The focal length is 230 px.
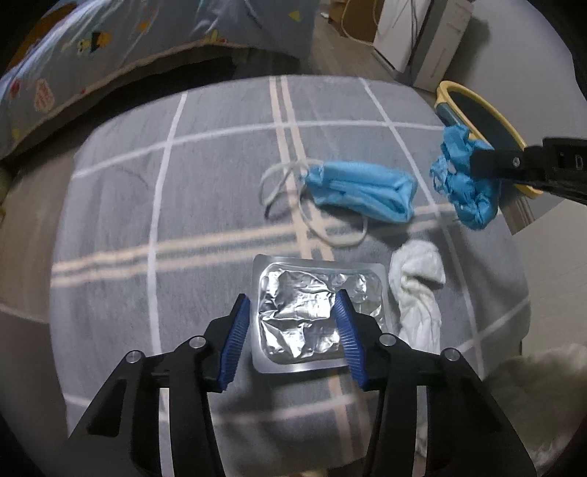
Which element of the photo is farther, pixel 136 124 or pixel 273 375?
pixel 136 124

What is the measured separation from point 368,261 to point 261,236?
8.1 centimetres

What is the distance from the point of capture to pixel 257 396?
0.389 ft

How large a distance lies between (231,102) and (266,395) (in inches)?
11.25

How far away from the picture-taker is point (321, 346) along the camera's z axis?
0.121m

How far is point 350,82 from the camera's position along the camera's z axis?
256 mm

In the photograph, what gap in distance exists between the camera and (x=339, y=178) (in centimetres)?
15.7

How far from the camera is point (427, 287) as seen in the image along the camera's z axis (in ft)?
0.504

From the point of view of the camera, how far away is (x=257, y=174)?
0.185m

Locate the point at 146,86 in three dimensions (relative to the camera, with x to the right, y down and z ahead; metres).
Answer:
(-0.590, -0.622, 0.591)

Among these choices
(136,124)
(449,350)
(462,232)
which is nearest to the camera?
(449,350)

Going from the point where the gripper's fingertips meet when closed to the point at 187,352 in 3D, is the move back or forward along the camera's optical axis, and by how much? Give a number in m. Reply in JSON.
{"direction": "back", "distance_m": 0.063}

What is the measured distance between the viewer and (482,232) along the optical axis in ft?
0.582

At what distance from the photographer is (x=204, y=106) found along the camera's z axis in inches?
8.52

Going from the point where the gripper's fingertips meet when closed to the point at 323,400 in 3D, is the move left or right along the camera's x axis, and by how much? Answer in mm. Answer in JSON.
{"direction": "right", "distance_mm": 19}

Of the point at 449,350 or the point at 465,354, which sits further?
the point at 465,354

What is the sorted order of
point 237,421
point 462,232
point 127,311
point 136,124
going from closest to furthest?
point 237,421 < point 127,311 < point 462,232 < point 136,124

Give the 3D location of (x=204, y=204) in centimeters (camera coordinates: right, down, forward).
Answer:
(-7.2, -3.0, 17.0)

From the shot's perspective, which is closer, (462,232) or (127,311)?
(127,311)

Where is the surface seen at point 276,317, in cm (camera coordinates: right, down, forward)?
(-1.0, 4.4, 12.6)

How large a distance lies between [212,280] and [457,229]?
0.220 meters

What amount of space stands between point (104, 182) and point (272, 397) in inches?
9.95

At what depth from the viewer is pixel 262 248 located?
16.0 centimetres

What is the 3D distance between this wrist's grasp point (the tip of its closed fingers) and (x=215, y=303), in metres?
0.054

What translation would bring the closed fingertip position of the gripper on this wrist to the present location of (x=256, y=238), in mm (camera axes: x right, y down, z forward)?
(-27, -38, 32)

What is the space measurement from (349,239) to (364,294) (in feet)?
0.151

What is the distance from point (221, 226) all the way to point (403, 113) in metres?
0.265
